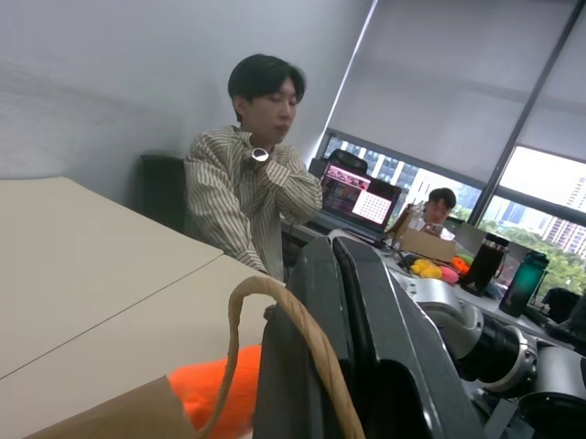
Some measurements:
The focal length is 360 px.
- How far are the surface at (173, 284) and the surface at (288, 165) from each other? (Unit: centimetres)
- roughly 63.2cm
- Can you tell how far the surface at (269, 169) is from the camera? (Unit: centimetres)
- roughly 101.7cm
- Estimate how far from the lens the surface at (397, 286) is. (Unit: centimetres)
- roughly 7.4cm
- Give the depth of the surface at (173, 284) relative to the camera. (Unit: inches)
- roughly 21.0in
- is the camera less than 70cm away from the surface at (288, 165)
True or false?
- false
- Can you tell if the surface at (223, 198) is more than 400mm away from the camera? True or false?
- true
